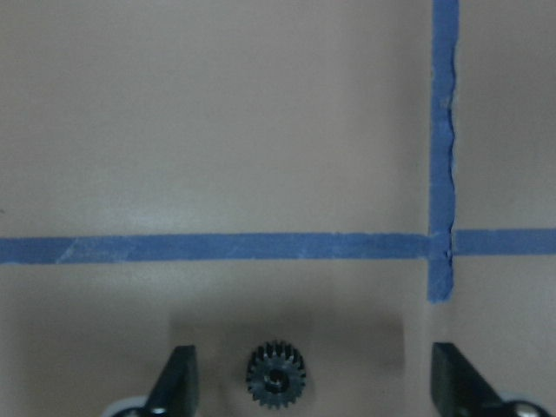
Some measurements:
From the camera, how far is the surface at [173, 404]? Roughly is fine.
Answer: approximately 12 cm
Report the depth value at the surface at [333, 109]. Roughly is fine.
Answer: approximately 15 cm
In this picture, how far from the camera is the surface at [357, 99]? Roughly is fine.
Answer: approximately 15 cm
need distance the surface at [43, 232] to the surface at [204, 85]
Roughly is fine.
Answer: approximately 8 cm
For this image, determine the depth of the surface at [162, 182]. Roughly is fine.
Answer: approximately 15 cm
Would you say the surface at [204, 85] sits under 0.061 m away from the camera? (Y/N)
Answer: N
